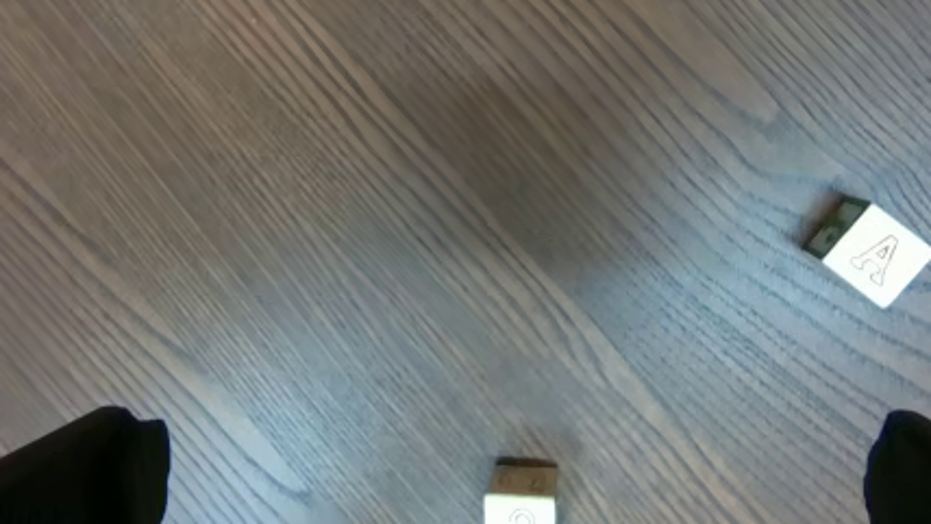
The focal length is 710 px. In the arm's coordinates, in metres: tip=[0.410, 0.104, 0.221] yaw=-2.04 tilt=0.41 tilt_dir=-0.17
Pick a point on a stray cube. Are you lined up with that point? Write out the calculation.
Stray cube: pixel (866, 246)
Where the gripper would land: (551, 244)
Offset right in the picture ≈ 0.123 m
Offset up in the picture ≈ 0.006 m
Picture right, in the arm's axes = (cos(yaw), sin(yaw)) = (cos(-2.04), sin(-2.04)) = (-0.452, -0.892)
Picture up, in the arm's axes = (-sin(yaw), cos(yaw)) = (0.892, -0.452)
Move = offset right × picture right + offset up × picture up = 0.123 × (-0.452, -0.892) + 0.006 × (0.892, -0.452) = (-0.050, -0.112) m
Target = tip + move = (0.410, 0.104) + (-0.050, -0.112) = (0.360, -0.008) m
Length of the move = √((-0.050)² + (-0.112)²) = 0.123 m
Lined up (within 0.02 m)? 0.123 ≥ 0.02, so no
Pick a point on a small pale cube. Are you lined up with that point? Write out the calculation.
Small pale cube: pixel (518, 503)
Where the gripper would land: (551, 244)
Offset right in the picture ≈ -0.011 m
Offset up in the picture ≈ -0.110 m
Picture right, in the arm's axes = (cos(yaw), sin(yaw)) = (cos(-2.04), sin(-2.04)) = (-0.452, -0.892)
Picture up, in the arm's axes = (-sin(yaw), cos(yaw)) = (0.892, -0.452)
Move = offset right × picture right + offset up × picture up = -0.011 × (-0.452, -0.892) + (-0.110) × (0.892, -0.452) = (-0.093, 0.060) m
Target = tip + move = (0.410, 0.104) + (-0.093, 0.060) = (0.317, 0.164) m
Length of the move = √((-0.093)² + 0.060²) = 0.111 m
Lined up (within 0.02 m)? 0.111 ≥ 0.02, so no
